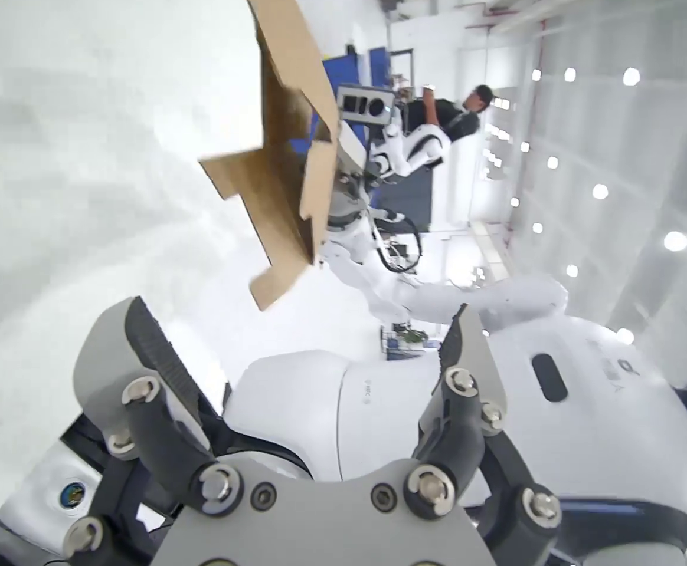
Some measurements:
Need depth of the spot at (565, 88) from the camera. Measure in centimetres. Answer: Approximately 578.2 centimetres.
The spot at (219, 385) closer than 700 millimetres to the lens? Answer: No.
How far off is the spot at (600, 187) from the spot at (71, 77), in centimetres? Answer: That's roughly 703.4 centimetres.
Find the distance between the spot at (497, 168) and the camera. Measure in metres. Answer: Its depth is about 7.234 metres.
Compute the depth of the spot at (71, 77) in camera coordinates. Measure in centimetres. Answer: Maybe 23.1 centimetres.
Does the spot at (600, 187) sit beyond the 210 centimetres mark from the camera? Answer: Yes.
